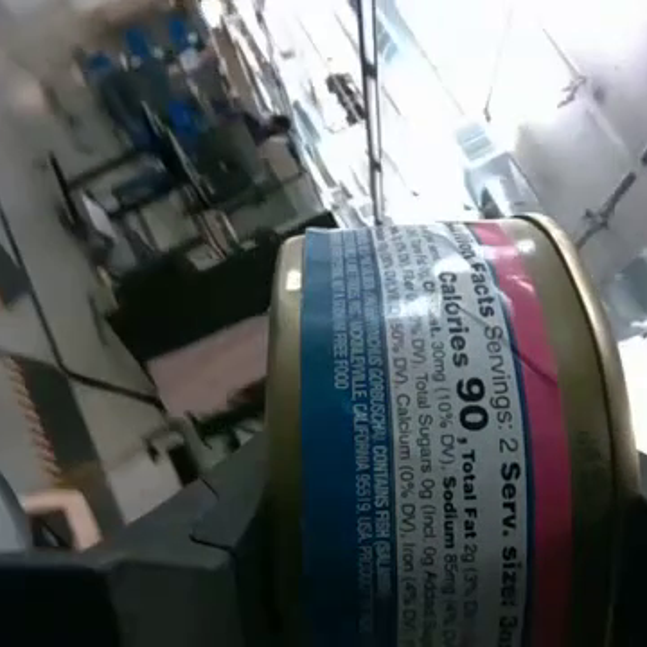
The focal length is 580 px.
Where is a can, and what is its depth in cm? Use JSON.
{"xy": [455, 457], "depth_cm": 7.1}
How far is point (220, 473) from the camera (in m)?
0.076
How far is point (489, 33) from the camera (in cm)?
361.0
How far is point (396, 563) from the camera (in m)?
0.069
